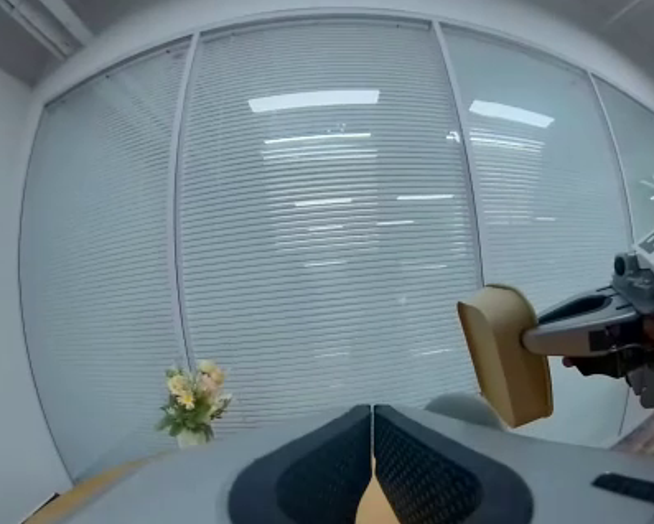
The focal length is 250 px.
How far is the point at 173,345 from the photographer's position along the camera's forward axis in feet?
2.636

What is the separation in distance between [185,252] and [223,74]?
2.399 ft

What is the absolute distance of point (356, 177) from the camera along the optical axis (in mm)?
837

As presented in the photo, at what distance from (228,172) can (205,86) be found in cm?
42.9

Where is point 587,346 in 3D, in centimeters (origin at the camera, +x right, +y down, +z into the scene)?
(20.5, 6.5, 12.6)

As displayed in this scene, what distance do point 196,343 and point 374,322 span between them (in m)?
0.621

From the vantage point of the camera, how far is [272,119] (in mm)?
865

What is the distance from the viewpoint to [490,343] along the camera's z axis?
20.7 centimetres

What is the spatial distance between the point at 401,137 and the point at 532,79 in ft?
2.930

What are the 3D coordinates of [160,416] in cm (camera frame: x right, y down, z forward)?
(-65.8, 56.3, 78.4)

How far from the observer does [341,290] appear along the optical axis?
2.660 ft

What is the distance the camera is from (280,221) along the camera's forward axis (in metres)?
0.836

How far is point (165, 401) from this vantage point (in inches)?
31.05

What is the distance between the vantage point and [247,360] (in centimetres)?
80.7

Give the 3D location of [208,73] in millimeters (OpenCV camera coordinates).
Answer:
(-518, -785, 895)

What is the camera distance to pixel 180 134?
861mm

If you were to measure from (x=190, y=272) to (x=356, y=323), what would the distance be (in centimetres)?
59.6

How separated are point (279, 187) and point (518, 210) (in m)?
0.913
